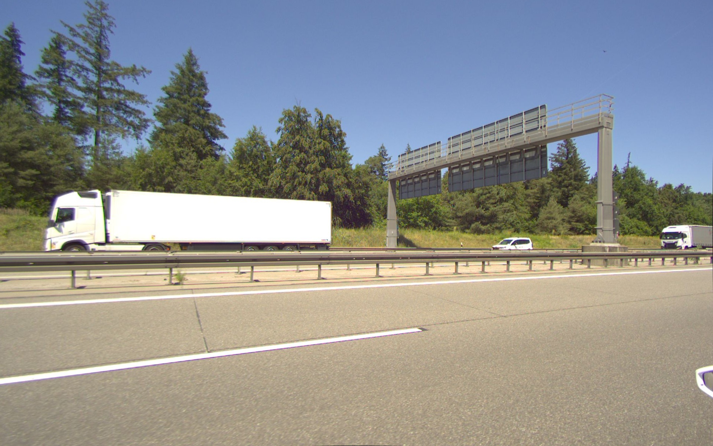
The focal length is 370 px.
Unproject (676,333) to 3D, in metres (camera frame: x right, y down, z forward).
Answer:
(4.87, 1.60, 5.61)

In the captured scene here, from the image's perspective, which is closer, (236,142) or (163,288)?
(163,288)

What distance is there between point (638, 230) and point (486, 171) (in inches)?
2673

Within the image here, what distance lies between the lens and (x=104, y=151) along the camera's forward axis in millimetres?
47500

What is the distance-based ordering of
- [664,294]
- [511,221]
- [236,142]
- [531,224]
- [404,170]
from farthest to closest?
[531,224] > [511,221] > [236,142] > [404,170] > [664,294]

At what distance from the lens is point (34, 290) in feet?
25.1

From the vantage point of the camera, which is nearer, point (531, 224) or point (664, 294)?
point (664, 294)

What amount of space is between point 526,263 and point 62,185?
4871 centimetres

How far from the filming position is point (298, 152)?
4756cm

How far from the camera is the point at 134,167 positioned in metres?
45.7

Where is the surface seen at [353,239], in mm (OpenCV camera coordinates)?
(-549, 1308, 37468)

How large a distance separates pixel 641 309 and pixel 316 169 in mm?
41578

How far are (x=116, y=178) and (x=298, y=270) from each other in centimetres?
4765

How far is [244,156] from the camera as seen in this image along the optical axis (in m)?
53.6

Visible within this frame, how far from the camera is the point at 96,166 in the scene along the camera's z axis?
46.4 meters

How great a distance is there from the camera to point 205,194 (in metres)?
46.6

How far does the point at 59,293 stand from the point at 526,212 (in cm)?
7578

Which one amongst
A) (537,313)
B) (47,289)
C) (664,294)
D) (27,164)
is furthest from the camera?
(27,164)

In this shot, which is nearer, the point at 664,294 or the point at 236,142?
the point at 664,294

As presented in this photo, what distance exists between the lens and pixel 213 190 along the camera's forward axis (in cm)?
4638

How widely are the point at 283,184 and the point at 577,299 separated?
136ft

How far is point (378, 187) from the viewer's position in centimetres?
6902

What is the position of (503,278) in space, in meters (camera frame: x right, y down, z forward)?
(4.59, 1.60, 11.61)
